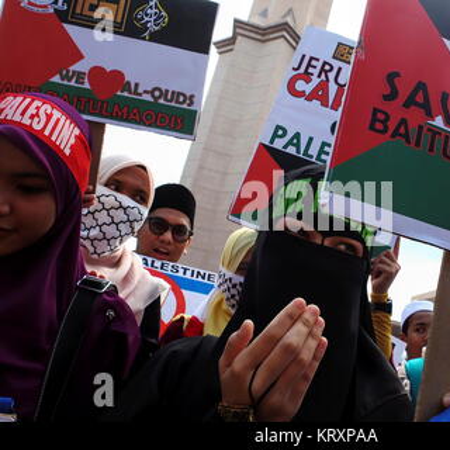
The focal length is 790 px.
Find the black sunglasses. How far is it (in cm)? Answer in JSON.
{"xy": [166, 227], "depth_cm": 233.9}
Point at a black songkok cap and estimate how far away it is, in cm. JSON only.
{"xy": [175, 200], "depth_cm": 233.1}
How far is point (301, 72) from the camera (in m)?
2.259
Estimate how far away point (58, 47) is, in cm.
174.4
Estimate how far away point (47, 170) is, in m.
1.381
